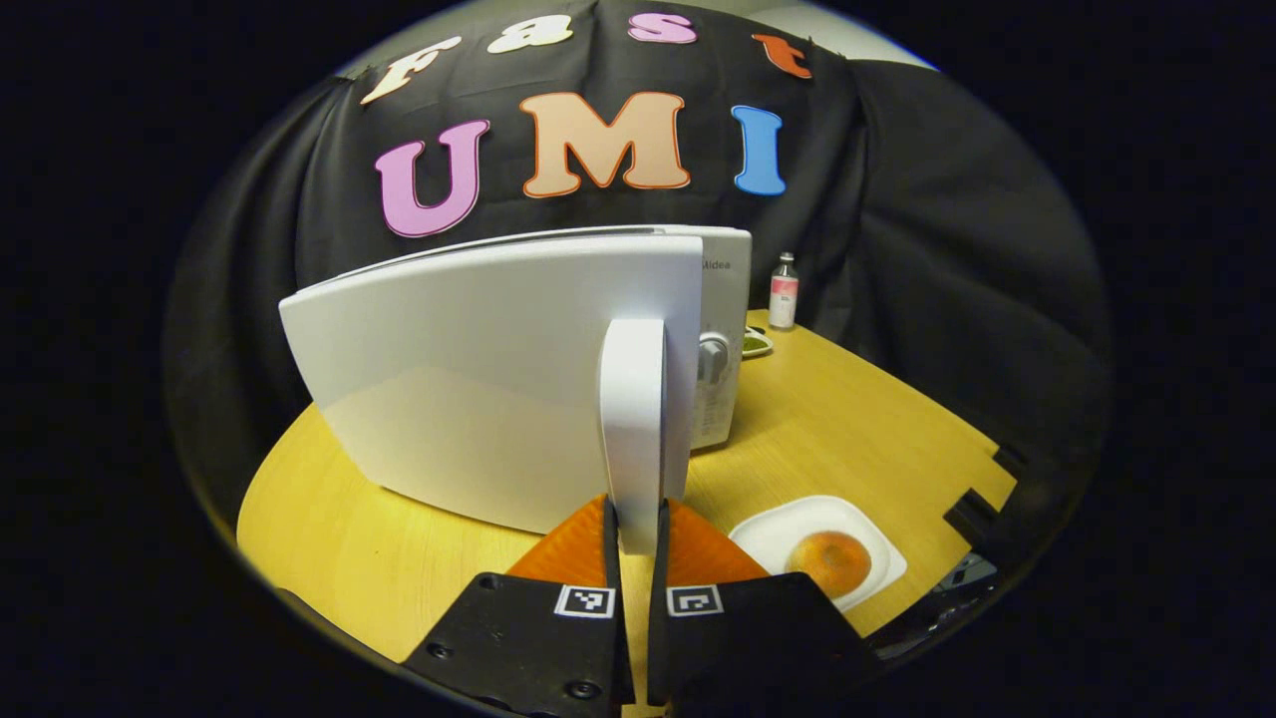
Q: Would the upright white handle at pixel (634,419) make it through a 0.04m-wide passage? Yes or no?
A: yes
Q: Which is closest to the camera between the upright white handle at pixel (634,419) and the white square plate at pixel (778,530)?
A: the upright white handle
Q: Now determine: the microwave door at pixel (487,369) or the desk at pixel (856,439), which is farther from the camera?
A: The desk sits farther back.
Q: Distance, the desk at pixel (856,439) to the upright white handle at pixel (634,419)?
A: ~35.6cm
